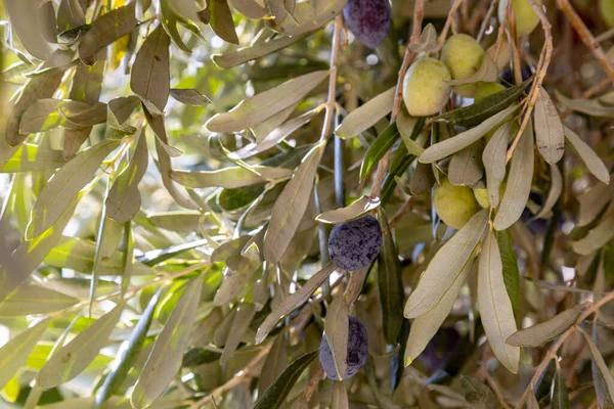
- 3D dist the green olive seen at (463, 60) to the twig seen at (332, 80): 5.5 cm
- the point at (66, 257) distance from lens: 40.2 cm
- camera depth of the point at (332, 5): 38.2 cm
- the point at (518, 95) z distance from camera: 35.5 cm
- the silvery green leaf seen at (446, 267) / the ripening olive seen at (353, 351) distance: 4.6 cm
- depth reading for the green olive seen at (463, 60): 36.7 cm
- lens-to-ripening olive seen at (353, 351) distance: 35.9 cm
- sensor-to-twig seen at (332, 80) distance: 39.5 cm
